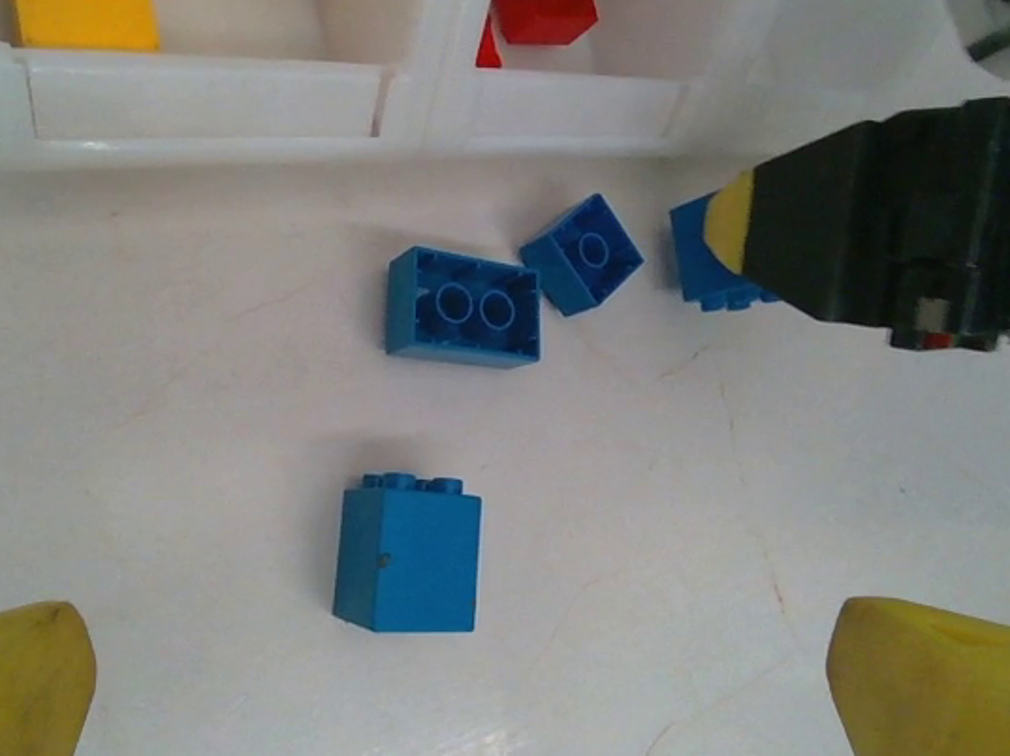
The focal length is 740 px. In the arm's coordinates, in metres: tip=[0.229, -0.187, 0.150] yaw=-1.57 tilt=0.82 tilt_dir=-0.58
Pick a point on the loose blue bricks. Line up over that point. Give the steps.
Loose blue bricks: pixel (463, 307)
Spot straight below the gripper: (218, 578)
Offset right in the image ≈ 0.069 m
Offset up in the image ≈ 0.082 m
Image right, in the arm's axes = (cos(yaw), sin(yaw)) = (cos(-1.57), sin(-1.57)) = (0.001, -1.000)
Image up, in the arm's axes = (-sin(yaw), cos(yaw)) = (1.000, 0.001)
Move = offset right × image right + offset up × image up = 0.069 × (0.001, -1.000) + 0.082 × (1.000, 0.001) = (0.082, -0.069) m
Target = tip + move = (0.229, -0.187) + (0.082, -0.069) = (0.311, -0.256) m
Length of the move = √(0.082² + (-0.069)²) = 0.107 m
Lined up before the move (within 0.02 m)? 0.107 ≥ 0.02, so no
